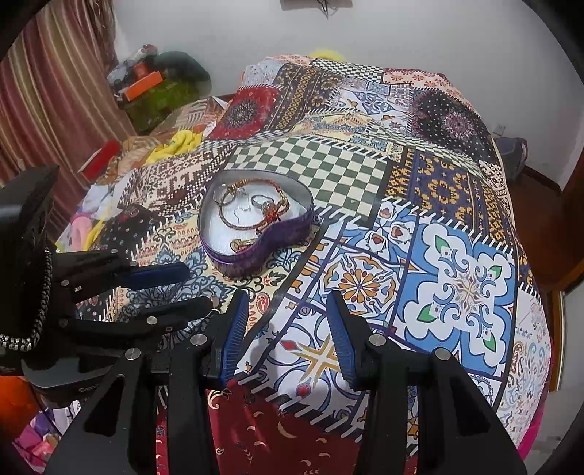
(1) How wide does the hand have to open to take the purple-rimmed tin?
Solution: 9.6 centimetres
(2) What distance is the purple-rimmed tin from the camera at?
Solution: 18.4 centimetres
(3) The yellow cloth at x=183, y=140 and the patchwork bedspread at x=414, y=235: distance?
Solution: 65.9 centimetres
